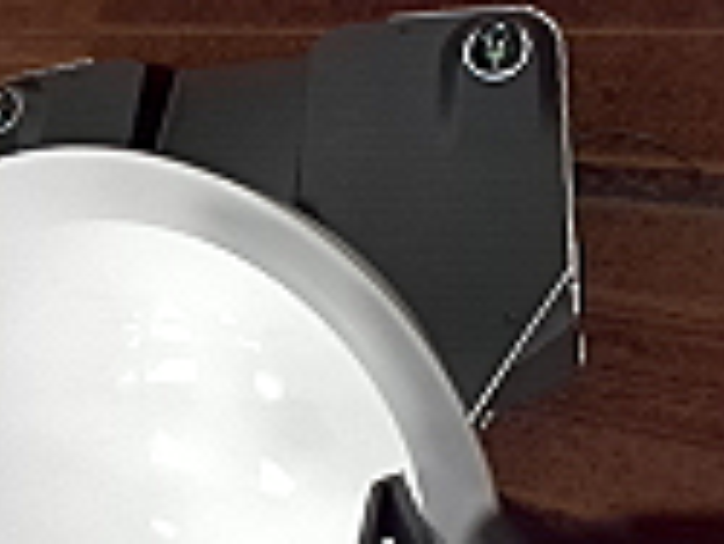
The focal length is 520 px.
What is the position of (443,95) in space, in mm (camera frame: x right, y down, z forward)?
(67, -148, 438)

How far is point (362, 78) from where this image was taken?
0.462 m

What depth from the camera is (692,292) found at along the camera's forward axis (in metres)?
0.636

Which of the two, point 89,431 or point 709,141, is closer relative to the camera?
point 89,431

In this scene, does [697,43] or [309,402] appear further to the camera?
[697,43]

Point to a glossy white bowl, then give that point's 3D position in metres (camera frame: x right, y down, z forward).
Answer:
(141, 373), at (-0.062, 0.029, 0.146)

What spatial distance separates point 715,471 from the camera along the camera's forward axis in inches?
24.00

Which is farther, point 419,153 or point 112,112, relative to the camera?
point 112,112

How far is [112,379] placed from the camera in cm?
14.7

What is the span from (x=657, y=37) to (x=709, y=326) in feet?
1.226

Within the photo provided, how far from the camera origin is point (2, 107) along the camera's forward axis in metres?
0.583

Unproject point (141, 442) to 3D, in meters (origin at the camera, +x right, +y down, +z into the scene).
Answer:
(-0.063, 0.049, 0.149)

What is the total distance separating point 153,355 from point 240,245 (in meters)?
0.043

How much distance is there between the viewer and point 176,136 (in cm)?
56.8

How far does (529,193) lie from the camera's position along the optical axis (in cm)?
40.9

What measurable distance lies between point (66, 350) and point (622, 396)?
2.124 feet

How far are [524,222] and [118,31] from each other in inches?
32.80

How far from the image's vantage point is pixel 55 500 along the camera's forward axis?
0.154 m
